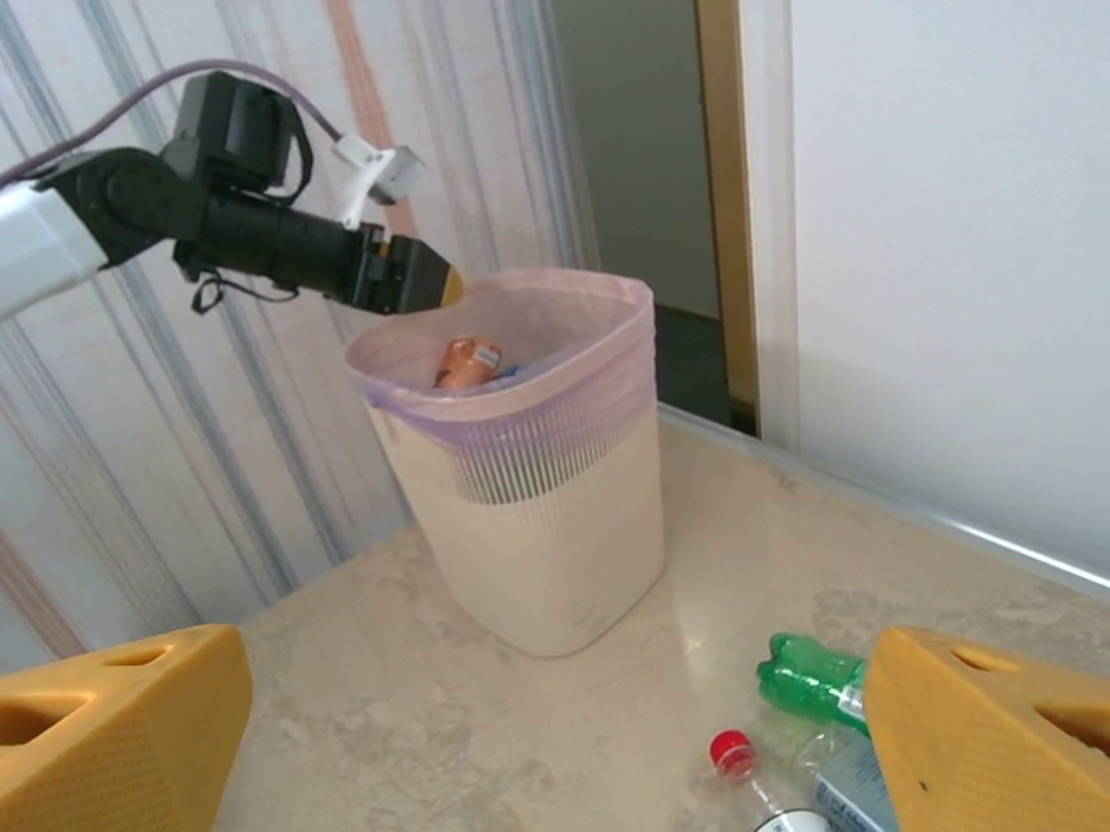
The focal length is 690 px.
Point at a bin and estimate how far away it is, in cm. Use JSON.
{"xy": [521, 503], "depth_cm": 56.0}
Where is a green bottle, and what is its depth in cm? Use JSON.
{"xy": [812, 676], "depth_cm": 52.1}
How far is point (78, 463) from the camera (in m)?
0.701
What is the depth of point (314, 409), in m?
0.840
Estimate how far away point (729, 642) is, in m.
0.630
